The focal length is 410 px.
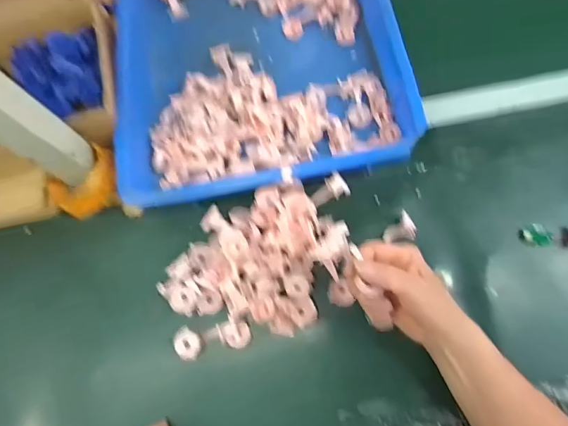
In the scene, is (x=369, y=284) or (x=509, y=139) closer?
(x=369, y=284)

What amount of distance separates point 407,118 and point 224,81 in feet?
0.835

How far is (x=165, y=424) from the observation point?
49.0cm

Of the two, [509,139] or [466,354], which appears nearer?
[466,354]

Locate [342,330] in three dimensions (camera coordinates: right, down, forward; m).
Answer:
(0.071, 0.135, 0.503)

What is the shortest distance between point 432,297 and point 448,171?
206mm

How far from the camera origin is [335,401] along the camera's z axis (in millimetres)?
488

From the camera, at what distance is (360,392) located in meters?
0.484

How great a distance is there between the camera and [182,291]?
0.503m

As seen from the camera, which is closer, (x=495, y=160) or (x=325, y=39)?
(x=495, y=160)

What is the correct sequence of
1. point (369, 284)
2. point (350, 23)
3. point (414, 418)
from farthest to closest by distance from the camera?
point (350, 23), point (414, 418), point (369, 284)

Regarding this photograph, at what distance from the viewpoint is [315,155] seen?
52.7cm

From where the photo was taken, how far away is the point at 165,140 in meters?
0.561

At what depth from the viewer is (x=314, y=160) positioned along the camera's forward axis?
526 millimetres

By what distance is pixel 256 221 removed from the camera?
51.0cm

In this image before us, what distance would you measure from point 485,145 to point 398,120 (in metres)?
0.125

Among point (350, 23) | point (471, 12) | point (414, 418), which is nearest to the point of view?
point (414, 418)

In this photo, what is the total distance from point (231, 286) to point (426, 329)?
21.5 centimetres

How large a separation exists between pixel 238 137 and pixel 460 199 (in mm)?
306

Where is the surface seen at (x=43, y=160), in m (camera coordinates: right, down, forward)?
(-0.257, -0.060, 0.463)

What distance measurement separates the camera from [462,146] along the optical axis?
1.753ft

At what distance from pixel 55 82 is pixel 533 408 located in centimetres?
66.9

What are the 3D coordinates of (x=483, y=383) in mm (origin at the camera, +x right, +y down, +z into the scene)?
(194, 162, 408)
